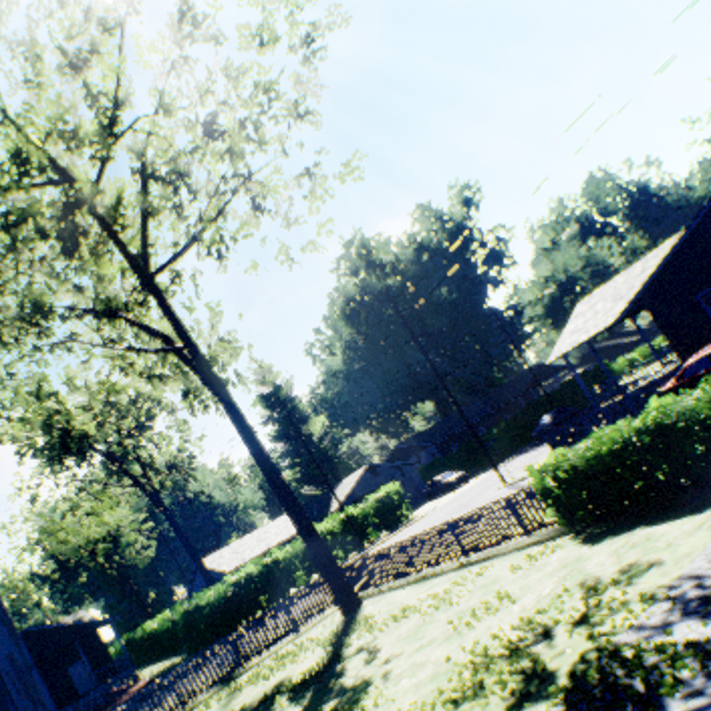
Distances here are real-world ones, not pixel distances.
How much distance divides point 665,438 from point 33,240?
18.7 m

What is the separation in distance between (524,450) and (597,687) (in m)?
47.9

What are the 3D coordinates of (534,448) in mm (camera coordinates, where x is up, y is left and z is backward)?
(-7311, -13166, -49654)

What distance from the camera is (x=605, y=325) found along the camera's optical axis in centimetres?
3385

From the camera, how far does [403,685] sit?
412 inches

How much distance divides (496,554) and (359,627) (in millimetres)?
4291

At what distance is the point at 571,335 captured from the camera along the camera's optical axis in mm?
36911

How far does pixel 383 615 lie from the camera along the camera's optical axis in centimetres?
1742

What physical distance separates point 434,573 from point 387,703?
10.1 metres

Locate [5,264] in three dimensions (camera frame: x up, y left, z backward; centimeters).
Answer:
(304, 1212, -2169)

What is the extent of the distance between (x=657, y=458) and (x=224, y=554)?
50394 millimetres

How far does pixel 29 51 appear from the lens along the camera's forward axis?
1803cm

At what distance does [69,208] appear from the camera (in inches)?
706

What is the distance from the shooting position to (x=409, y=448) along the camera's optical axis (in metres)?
74.9

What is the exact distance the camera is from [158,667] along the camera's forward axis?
41625 mm

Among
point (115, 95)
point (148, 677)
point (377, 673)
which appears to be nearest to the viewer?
point (377, 673)

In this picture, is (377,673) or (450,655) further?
(377,673)

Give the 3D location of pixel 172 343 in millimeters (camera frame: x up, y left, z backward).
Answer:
(343, 6878, -23669)

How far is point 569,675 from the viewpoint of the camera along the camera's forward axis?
24.8 ft

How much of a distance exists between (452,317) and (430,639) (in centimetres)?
6581

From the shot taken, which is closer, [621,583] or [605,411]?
[621,583]

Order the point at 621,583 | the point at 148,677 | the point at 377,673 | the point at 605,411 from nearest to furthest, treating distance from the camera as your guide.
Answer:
1. the point at 621,583
2. the point at 377,673
3. the point at 605,411
4. the point at 148,677

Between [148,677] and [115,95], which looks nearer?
[115,95]
